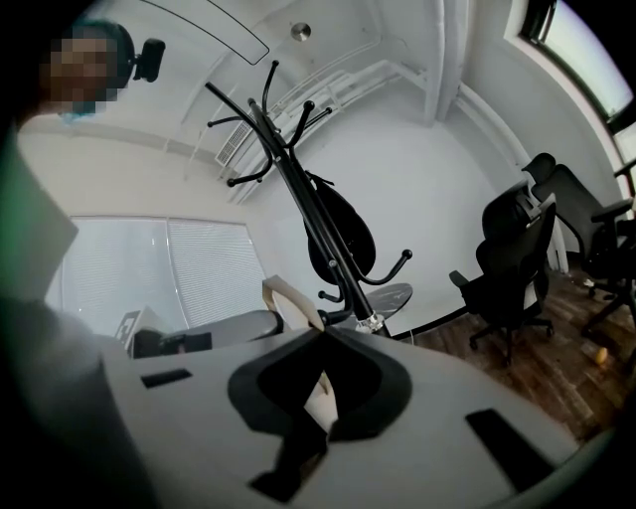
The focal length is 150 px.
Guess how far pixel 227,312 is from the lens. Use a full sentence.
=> The image puts pixel 227,312 at a depth of 4.4 feet.
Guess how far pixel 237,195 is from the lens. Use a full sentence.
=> The image puts pixel 237,195 at a depth of 6.6 feet.
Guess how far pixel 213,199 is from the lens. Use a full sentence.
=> The image puts pixel 213,199 at a depth of 6.0 feet.
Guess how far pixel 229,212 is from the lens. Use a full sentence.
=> The image puts pixel 229,212 at a depth of 6.4 feet.
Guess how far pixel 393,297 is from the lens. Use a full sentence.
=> The image puts pixel 393,297 at a depth of 3.4 feet.
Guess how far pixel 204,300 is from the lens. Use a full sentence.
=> The image puts pixel 204,300 at a depth of 4.0 feet.
